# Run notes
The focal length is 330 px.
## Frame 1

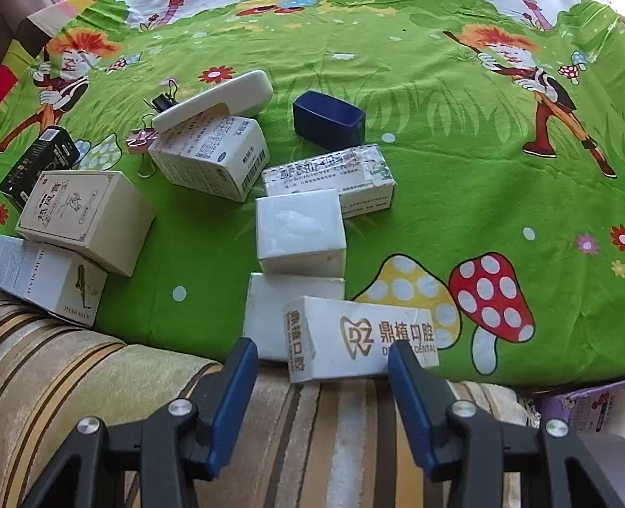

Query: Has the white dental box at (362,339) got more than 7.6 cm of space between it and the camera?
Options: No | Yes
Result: Yes
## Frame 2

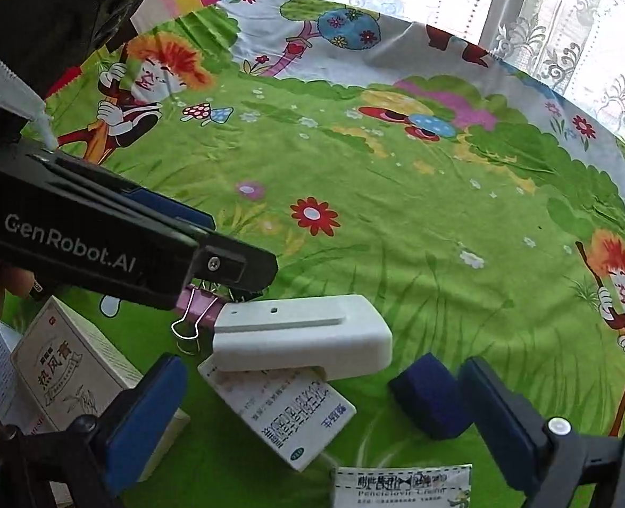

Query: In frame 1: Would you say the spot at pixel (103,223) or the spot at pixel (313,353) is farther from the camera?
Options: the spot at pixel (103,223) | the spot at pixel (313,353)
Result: the spot at pixel (103,223)
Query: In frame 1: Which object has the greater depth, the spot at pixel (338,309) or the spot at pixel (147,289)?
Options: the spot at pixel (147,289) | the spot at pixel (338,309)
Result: the spot at pixel (147,289)
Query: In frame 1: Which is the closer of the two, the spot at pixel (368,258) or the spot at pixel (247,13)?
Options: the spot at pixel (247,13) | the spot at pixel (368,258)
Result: the spot at pixel (368,258)
